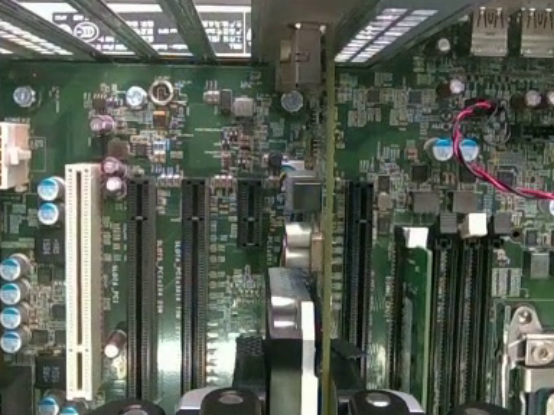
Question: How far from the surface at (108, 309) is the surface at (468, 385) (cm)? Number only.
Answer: 14.2

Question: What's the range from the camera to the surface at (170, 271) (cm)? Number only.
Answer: 21.8

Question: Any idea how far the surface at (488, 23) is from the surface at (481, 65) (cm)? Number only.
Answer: 1.9

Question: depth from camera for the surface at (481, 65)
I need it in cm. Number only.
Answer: 21.2

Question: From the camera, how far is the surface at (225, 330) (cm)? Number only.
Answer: 22.1

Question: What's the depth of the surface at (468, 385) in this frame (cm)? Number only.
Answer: 22.7

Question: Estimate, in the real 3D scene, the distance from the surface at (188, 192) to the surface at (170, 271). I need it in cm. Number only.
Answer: 3.1

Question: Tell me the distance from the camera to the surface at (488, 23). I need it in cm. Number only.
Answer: 19.7

